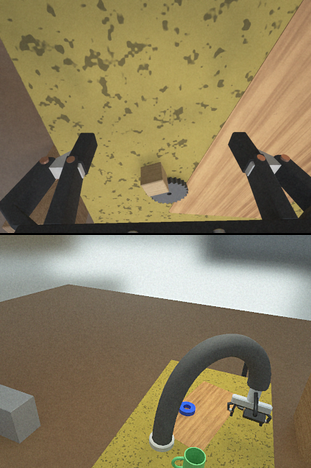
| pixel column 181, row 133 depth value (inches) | 6.6 |
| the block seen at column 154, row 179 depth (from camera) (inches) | 6.9 |
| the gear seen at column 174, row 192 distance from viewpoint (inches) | 8.5 |
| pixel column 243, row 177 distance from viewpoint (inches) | 8.7 |
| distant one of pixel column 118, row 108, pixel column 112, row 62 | pixel column 118, row 108 |
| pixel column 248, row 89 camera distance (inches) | 5.6 |
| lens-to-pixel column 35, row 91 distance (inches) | 5.2 |
